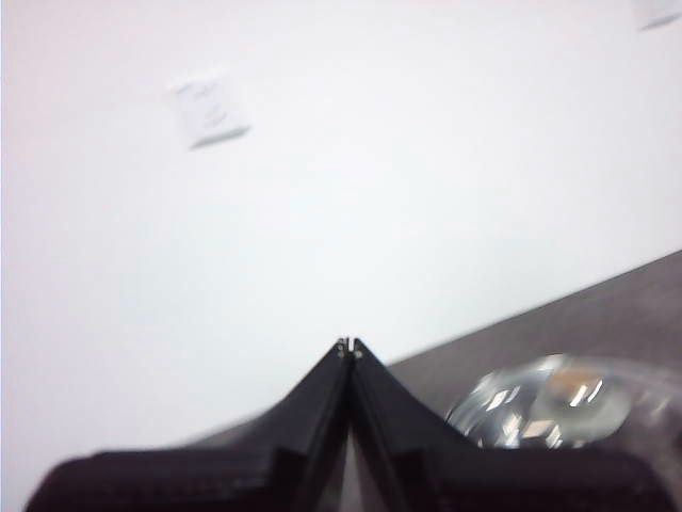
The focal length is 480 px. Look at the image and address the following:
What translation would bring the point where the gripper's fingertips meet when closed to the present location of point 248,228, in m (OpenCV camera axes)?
(-0.164, -0.073, 0.663)

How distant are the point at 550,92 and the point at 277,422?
3.084ft

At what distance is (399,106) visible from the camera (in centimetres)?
82.5

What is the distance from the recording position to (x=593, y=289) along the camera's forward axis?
0.940 meters

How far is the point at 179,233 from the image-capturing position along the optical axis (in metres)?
0.769

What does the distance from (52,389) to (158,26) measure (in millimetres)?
578

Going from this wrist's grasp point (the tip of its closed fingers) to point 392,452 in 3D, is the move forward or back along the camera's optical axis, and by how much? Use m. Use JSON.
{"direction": "back", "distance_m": 0.056}

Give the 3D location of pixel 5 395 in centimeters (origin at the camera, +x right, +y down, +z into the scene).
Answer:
(-51.6, 20.9, 72.9)

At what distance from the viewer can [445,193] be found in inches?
34.43

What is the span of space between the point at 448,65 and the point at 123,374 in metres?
0.741

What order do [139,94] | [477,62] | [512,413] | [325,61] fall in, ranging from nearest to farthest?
1. [512,413]
2. [139,94]
3. [325,61]
4. [477,62]

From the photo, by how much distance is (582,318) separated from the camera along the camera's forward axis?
2.772 feet

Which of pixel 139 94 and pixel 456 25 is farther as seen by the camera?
pixel 456 25

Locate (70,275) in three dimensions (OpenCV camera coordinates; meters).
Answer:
(-0.421, 0.029, 0.737)

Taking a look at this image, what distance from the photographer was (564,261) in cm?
93.5

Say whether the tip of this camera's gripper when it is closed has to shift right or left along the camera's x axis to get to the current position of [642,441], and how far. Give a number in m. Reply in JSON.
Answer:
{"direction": "right", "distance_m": 0.279}

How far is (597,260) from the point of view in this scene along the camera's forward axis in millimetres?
951

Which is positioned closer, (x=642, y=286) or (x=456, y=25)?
(x=456, y=25)

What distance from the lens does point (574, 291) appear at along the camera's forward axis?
0.954 metres

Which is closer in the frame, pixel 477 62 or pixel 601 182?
pixel 477 62

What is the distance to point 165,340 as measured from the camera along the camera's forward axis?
0.786 metres

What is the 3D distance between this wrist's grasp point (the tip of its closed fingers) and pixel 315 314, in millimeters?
727

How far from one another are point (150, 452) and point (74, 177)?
0.782 m

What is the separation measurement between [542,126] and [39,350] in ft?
3.028

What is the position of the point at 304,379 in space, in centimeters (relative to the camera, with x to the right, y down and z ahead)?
(-1.0, 2.7, 10.5)

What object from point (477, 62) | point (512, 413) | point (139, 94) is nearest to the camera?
point (512, 413)

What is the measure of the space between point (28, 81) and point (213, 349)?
0.483m
